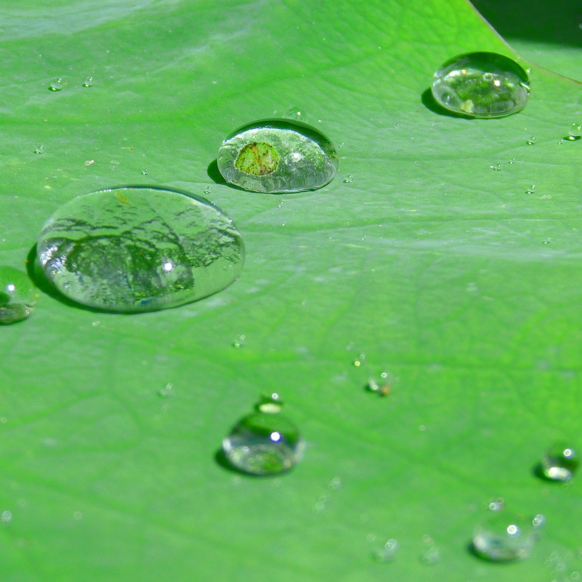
What's the spatial distance between the transparent bead of water at (140, 249) and the yellow-green spot in droplet at (257, 158)? Measure in centimeters. Digits only. 1.3
Determine the length of the transparent bead of water at (140, 249). Measure in centimeters. Digits only. 1.2
Tell me the distance from the viewpoint to the transparent bead of water at (140, 249). Measure in centimeters. Digits only. 6.1
